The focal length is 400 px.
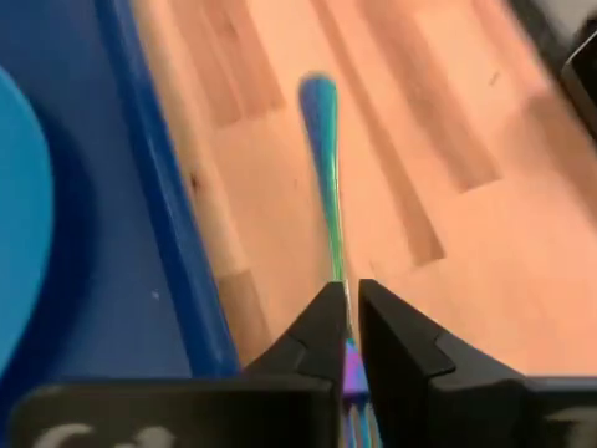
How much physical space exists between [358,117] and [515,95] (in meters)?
0.087

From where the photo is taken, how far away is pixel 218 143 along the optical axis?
20.4 cm

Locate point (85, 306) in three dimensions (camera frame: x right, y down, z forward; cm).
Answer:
(-9.3, 3.6, 17.8)

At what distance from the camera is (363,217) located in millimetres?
191

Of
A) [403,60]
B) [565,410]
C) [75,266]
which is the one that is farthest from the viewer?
[403,60]

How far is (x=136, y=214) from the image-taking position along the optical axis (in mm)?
190

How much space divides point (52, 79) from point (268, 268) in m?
0.148

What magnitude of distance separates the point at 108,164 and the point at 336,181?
0.110 metres

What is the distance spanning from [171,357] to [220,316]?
0.033m

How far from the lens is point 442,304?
0.178 metres

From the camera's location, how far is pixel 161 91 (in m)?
0.213

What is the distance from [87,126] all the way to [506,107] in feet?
0.707

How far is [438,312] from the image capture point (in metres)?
0.177

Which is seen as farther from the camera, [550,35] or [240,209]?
[550,35]

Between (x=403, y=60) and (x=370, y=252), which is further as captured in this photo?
(x=403, y=60)

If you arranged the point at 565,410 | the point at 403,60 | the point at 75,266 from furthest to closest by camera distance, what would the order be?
the point at 403,60
the point at 75,266
the point at 565,410

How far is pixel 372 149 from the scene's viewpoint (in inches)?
7.96

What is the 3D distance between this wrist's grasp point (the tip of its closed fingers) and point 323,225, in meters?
0.084

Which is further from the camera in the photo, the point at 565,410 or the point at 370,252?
the point at 370,252

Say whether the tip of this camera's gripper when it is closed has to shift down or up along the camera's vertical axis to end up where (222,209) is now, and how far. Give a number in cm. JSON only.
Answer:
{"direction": "up", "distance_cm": 2.7}

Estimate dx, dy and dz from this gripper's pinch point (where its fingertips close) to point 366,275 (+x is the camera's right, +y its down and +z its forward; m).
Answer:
(0.017, 0.003, 0.074)

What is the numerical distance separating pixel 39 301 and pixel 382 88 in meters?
0.192

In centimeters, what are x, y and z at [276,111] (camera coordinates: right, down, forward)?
(-1.1, -5.8, 21.0)

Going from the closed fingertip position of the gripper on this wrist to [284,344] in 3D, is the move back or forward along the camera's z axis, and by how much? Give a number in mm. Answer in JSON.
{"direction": "back", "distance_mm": 40}

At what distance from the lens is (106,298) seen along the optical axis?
179mm

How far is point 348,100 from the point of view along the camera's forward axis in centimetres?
21.2

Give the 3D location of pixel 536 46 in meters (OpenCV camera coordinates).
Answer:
(0.134, -0.100, 0.221)
